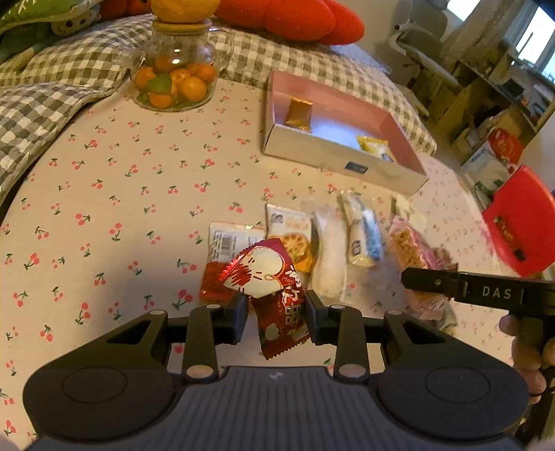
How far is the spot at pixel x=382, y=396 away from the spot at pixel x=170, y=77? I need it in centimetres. 38 cm.
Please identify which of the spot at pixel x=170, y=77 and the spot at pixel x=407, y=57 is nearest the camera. The spot at pixel x=170, y=77.
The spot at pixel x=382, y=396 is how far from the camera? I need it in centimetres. 5 cm.
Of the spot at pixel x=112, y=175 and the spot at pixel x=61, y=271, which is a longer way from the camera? The spot at pixel x=112, y=175.
